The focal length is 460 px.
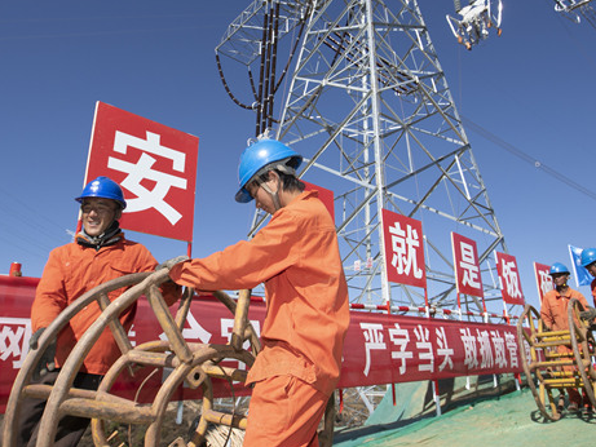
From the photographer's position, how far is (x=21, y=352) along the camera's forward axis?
383cm

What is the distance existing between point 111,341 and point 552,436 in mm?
4953

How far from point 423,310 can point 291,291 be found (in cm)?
687

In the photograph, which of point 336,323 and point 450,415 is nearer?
point 336,323

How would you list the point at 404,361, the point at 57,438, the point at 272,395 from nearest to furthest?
the point at 272,395, the point at 57,438, the point at 404,361

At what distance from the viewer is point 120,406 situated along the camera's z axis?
6.65 ft

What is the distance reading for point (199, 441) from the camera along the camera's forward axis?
252 cm

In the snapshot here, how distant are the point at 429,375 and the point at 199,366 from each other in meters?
6.24

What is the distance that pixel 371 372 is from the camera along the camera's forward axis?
658cm

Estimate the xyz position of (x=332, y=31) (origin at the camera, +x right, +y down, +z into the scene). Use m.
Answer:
(1.04, -5.77, 13.23)

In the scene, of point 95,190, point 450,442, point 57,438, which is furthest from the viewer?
point 450,442

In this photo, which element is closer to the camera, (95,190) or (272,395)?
(272,395)

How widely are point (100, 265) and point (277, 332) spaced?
54.7 inches

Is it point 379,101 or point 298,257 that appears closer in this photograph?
point 298,257

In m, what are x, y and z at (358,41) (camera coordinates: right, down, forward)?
(1.77, -5.33, 12.95)

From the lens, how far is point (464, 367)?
847 centimetres

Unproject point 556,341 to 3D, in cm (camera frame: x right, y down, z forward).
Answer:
(337, 152, 627)

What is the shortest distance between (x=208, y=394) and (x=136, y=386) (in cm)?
194

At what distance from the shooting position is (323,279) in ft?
7.12

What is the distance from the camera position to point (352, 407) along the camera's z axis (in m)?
12.1

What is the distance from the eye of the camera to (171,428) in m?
11.9

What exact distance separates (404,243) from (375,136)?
271 cm

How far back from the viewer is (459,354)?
27.5 ft
